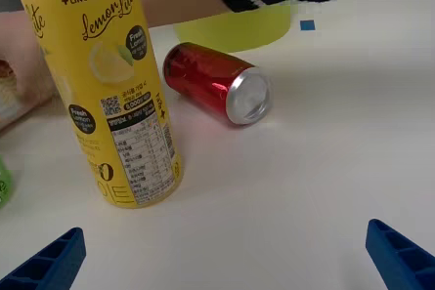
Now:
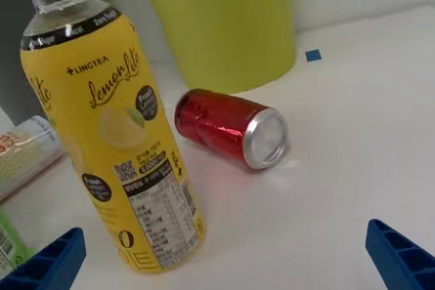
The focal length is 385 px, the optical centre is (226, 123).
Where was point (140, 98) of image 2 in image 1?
[131, 36]
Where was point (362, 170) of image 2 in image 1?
[336, 134]
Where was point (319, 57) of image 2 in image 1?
[313, 27]
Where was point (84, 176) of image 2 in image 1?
[71, 107]
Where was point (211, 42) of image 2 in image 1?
out of view
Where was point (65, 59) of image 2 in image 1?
out of view
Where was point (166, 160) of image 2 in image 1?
[151, 101]
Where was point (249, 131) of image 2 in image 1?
[234, 87]
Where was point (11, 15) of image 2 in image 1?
out of view
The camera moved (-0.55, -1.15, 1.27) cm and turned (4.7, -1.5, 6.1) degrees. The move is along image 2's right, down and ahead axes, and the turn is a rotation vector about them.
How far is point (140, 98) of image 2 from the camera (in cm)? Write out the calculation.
In image 1: (131, 36)
Lens distortion: small
Without the rotation = (131, 36) rotated by (-4.7, 1.5, -6.1) degrees = (136, 79)
Parallax in y = 79 - 98 = -19 px
Pixels from centre = 79 - 123 = -44 px
Depth = (focal length · move down - pixels from centre · move ahead) / parallax = (385 · (-1.15) - (-44) · 1.27) / (-19) = (-442.75 - (-55.88)) / (-19) = -386.87 / (-19) = 20.4 cm
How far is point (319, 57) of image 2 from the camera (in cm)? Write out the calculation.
In image 1: (313, 27)
Lens distortion: small
Without the rotation = (313, 27) rotated by (-4.7, 1.5, -6.1) degrees = (313, 50)
Parallax in y = 50 - 57 = -7 px, too small to triangulate
Depth by eye ≈ 50.9 cm
